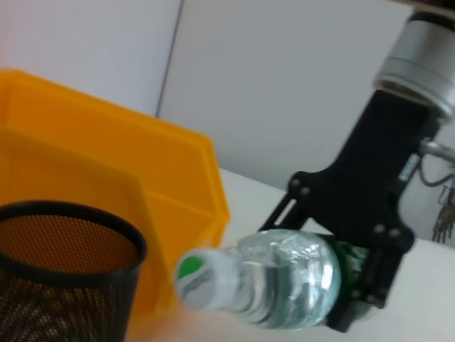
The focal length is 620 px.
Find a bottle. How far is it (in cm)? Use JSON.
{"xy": [264, 278], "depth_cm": 34.2}
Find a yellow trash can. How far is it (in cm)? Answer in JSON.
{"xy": [76, 159], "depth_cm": 39.2}
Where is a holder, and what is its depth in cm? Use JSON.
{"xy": [44, 334], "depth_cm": 30.4}
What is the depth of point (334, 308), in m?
0.384
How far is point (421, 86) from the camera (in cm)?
37.9
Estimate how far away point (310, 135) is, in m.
0.863
